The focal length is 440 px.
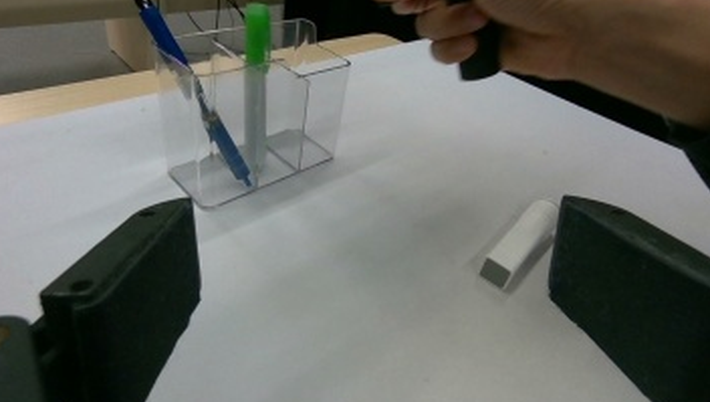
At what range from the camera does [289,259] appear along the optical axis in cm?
27.9

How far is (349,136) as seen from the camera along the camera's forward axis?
41.1cm

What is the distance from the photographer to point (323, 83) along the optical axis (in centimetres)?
31.3

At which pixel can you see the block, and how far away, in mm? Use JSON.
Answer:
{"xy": [517, 243], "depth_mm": 295}

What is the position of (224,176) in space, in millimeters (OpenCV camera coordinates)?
(-89, -17, 297)

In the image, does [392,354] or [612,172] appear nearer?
[392,354]

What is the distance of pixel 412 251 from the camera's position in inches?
11.94

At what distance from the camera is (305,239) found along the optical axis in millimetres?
296

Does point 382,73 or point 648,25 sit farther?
point 382,73

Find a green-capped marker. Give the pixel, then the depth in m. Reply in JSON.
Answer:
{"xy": [257, 75], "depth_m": 0.266}

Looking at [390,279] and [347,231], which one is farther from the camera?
[347,231]

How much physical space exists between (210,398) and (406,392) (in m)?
0.095

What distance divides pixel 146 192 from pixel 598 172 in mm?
406

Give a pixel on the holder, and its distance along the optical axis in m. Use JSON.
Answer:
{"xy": [257, 136], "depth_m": 0.296}

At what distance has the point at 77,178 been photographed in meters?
0.306

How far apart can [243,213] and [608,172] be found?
35.4cm

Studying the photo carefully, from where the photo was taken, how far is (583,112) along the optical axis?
0.547m

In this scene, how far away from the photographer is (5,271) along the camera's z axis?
9.33 inches

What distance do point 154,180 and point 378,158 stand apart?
185mm

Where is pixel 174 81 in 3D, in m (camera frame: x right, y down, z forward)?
(-0.110, -0.072, 0.259)
